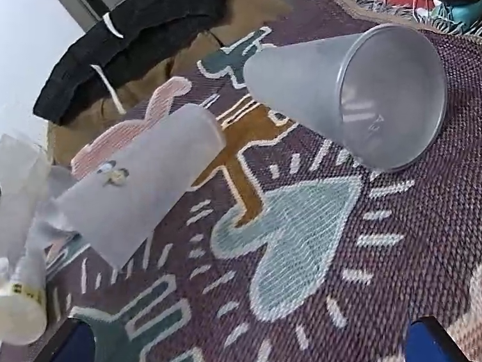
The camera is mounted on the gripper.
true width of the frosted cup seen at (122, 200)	0.063 m
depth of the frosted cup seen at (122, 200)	0.293 m
